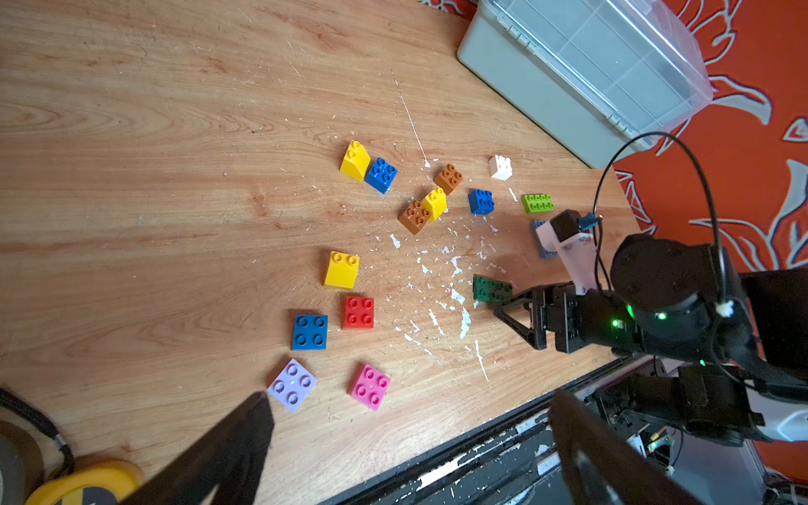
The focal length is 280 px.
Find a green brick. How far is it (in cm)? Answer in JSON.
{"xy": [495, 291], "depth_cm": 40.9}
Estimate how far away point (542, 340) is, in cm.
33.1
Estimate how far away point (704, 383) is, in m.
0.349
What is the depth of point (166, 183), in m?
0.288
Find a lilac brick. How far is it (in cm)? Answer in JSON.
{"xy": [290, 388], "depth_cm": 25.9}
